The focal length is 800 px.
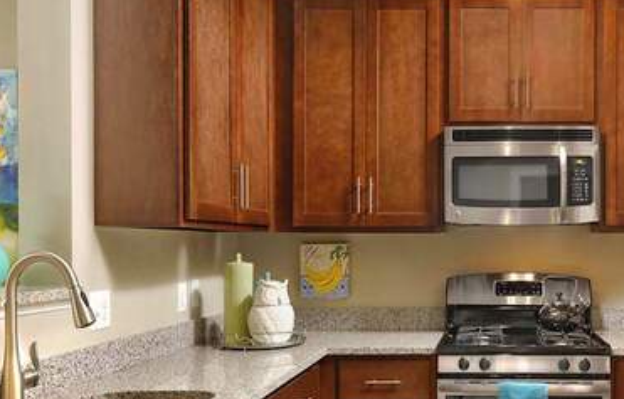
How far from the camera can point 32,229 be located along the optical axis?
92.9 inches

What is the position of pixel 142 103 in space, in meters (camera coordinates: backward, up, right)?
(-2.44, 0.28, -0.49)

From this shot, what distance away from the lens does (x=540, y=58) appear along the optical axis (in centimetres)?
339

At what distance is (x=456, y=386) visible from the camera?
10.2 ft

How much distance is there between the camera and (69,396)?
7.04ft

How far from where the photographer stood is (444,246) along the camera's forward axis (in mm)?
3758

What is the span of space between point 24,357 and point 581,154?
7.42ft

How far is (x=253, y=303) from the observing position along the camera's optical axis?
3.16m

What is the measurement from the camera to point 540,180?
331cm

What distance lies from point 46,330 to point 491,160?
1918 mm

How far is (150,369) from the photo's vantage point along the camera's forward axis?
259 cm

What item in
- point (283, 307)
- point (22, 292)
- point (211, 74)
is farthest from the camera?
point (283, 307)

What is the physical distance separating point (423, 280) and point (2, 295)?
2.19 meters

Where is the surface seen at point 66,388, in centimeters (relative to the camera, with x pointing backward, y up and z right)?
(-222, -51, -65)

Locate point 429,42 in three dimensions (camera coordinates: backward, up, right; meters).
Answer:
(-3.44, 0.67, 0.51)

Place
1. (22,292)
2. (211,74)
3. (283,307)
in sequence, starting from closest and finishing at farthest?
1. (22,292)
2. (211,74)
3. (283,307)

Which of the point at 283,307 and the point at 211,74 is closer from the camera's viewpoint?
the point at 211,74

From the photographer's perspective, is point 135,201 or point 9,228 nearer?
point 135,201

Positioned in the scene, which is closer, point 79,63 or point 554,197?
point 79,63

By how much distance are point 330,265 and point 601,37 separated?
62.5 inches

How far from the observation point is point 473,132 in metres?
3.34

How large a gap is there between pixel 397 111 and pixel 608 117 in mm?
899

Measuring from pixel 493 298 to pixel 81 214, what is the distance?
1.96 m
